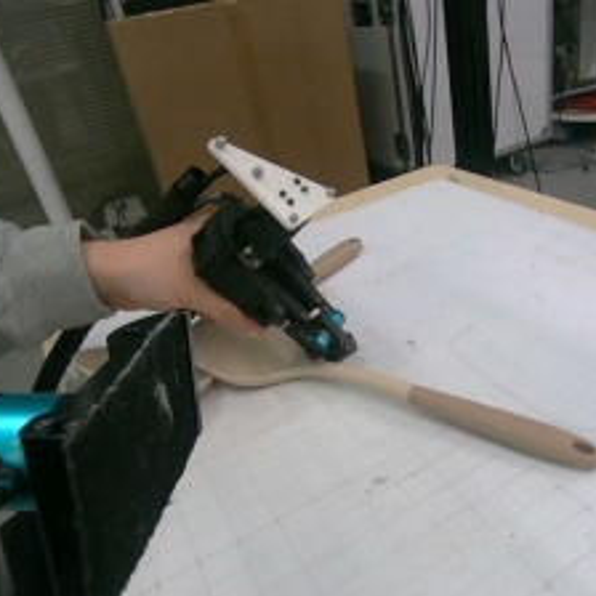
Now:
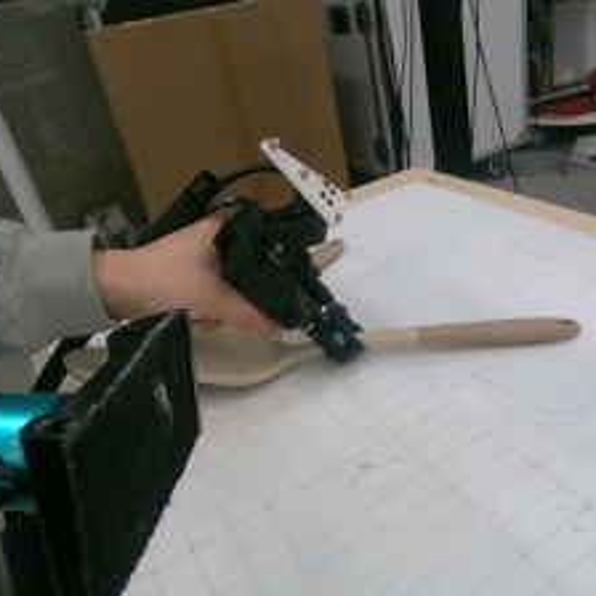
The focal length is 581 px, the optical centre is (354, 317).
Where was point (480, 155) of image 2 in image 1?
[502, 151]
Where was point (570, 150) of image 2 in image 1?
[594, 147]
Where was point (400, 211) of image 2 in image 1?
[420, 210]
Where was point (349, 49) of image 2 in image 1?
[371, 41]
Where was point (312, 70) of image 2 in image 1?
[333, 62]
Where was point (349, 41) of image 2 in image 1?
[371, 33]
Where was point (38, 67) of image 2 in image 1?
[60, 57]
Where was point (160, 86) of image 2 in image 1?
[181, 77]
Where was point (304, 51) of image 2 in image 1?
[326, 43]
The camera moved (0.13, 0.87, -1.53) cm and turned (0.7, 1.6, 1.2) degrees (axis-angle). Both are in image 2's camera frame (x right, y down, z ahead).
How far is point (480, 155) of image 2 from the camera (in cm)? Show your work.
In image 1: (502, 151)
Lens distortion: small
Corrected for the turn = (502, 151) rotated by (-0.7, -1.6, -1.2) degrees = (481, 157)
Shift in y = 157 - 155 = 2 px, too small to triangulate
Estimated depth ≈ 247.2 cm
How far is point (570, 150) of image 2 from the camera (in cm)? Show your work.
In image 1: (594, 147)
Lens distortion: small
Corrected for the turn = (594, 147) rotated by (-0.7, -1.6, -1.2) degrees = (571, 152)
Shift in y = 152 - 150 = 2 px, too small to triangulate
Estimated depth ≈ 266.3 cm
